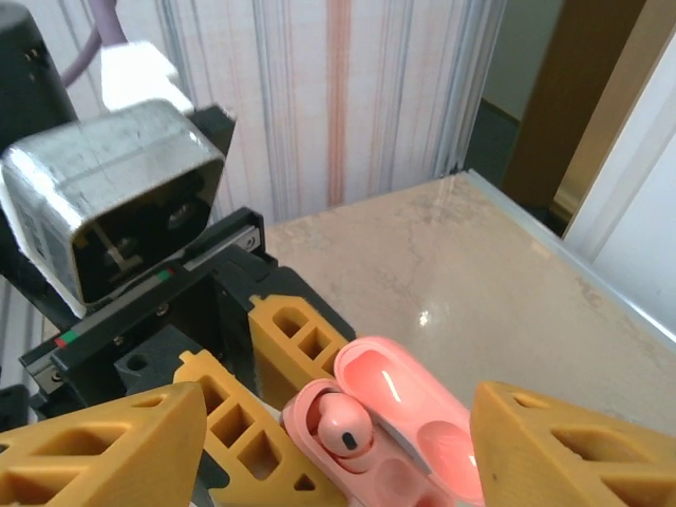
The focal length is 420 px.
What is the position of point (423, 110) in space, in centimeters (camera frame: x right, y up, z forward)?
(15.7, 25.3, 74.7)

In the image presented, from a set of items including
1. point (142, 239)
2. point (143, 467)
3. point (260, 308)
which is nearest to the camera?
point (143, 467)

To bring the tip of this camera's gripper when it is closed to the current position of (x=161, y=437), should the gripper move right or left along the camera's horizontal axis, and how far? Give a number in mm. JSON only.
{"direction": "left", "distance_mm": 32}

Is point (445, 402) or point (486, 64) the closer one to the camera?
point (445, 402)

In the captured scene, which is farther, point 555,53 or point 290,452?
point 555,53

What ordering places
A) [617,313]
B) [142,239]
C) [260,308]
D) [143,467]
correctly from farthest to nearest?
1. [617,313]
2. [260,308]
3. [142,239]
4. [143,467]

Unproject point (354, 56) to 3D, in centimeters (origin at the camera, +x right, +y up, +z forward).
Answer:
(2.9, 29.5, 62.8)

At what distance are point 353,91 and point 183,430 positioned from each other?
654mm

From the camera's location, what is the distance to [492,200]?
2.433 feet

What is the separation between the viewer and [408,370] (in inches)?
4.60

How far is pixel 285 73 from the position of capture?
60.0 cm

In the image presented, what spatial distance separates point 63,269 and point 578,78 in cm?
175.9

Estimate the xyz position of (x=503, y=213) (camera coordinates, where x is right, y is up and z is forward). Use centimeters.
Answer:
(28.9, 6.4, 71.4)

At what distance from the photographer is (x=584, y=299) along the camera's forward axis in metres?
0.576

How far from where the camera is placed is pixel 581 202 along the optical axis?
0.694 metres

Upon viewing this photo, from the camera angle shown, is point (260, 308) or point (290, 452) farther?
point (260, 308)

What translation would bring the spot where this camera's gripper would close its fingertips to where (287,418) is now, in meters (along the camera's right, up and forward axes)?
(-0.015, -0.015, 0.027)

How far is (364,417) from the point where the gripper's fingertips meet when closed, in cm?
2.6

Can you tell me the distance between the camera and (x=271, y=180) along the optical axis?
27.76 inches

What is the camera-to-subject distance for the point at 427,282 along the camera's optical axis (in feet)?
1.951

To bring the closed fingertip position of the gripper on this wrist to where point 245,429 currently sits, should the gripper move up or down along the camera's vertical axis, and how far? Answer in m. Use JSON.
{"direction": "down", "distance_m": 0.020}

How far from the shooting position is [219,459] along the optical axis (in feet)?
0.361

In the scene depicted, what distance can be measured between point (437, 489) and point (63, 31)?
1.880 feet

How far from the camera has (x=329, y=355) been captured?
5.53 inches

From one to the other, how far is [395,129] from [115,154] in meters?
0.706

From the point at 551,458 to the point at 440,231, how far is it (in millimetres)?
632

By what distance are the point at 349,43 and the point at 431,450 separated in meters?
0.616
